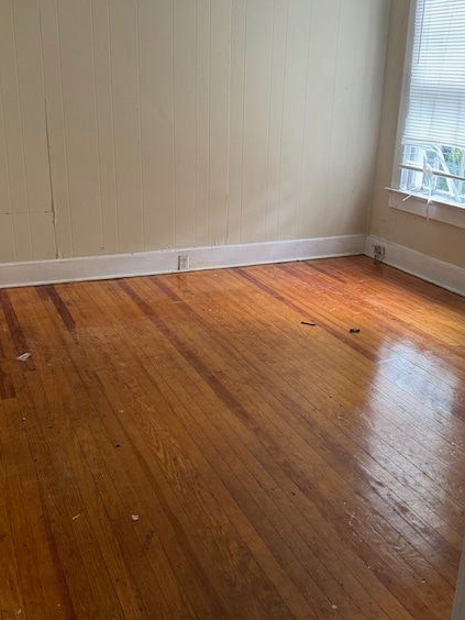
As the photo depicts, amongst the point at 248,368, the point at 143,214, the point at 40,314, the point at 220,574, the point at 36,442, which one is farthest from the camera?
the point at 143,214

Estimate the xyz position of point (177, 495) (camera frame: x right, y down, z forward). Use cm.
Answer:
(-19, 63, 226)

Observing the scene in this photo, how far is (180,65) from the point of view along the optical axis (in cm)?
434

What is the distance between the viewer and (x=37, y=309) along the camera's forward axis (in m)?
3.94

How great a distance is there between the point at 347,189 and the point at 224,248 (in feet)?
3.70

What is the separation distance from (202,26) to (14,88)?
4.24ft

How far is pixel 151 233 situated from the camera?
460cm

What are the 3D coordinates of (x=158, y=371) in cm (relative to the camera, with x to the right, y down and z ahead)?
(-36, 29, 318)

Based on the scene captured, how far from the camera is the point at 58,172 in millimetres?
4241

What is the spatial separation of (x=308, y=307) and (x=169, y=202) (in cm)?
126

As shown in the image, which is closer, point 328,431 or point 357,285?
point 328,431

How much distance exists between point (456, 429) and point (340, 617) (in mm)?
1228

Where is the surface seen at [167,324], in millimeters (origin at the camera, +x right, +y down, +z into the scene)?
(-372, 84, 3762)

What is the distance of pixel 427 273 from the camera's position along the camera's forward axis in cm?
475

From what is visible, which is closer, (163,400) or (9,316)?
(163,400)

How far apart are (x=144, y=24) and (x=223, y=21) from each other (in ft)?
1.82

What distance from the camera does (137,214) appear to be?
4523 mm

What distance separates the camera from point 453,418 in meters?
2.85

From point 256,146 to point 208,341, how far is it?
1.83 metres

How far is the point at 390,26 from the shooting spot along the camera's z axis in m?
4.83

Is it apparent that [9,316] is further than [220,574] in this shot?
Yes

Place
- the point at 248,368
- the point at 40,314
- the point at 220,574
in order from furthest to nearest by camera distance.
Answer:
the point at 40,314, the point at 248,368, the point at 220,574

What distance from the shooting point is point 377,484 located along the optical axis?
2.37 metres
